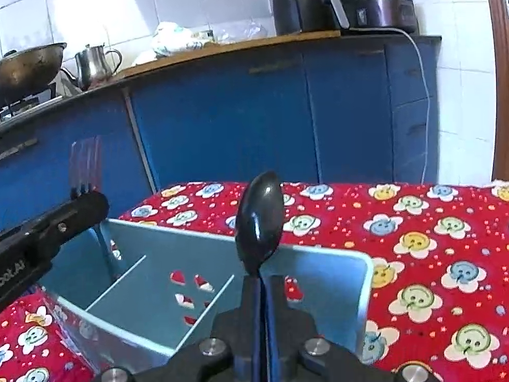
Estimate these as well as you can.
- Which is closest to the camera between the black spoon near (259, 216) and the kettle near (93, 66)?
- the black spoon
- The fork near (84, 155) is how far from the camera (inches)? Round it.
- 7 in
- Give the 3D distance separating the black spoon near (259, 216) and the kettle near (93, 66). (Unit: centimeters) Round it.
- 101 cm
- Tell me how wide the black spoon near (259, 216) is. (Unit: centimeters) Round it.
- 2 cm
